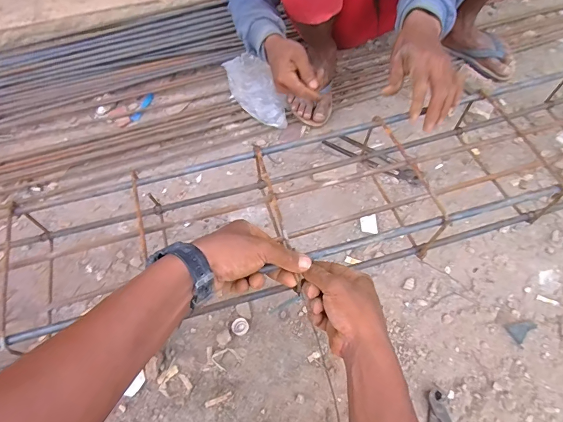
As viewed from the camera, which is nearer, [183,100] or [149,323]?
[149,323]

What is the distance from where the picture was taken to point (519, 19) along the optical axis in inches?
40.92

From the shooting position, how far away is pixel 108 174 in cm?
85.3

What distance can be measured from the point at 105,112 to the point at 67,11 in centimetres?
38.0

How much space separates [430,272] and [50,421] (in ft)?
2.072

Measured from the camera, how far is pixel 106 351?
0.286 meters

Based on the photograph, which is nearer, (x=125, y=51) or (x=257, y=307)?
(x=257, y=307)

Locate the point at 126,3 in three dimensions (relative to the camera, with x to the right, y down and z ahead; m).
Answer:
(-0.451, -0.604, 1.082)

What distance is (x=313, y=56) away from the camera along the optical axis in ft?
2.962

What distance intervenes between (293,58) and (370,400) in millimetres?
517

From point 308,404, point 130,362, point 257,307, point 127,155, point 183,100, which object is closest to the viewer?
point 130,362

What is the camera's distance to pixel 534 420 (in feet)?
1.875

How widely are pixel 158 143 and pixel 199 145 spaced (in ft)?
0.330

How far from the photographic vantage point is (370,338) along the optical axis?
1.225 feet

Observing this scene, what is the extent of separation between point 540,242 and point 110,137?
96.7 cm

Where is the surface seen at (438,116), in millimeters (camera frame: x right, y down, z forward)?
(221, -132, 522)

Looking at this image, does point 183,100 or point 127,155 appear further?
point 183,100

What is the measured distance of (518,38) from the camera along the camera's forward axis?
0.988m

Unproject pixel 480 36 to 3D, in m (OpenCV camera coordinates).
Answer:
(0.494, -0.431, 0.921)

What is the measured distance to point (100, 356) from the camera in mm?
282

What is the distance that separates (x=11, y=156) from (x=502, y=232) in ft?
3.596

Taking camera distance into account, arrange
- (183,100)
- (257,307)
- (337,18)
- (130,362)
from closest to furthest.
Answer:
(130,362)
(257,307)
(337,18)
(183,100)

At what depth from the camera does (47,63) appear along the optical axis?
3.277 feet
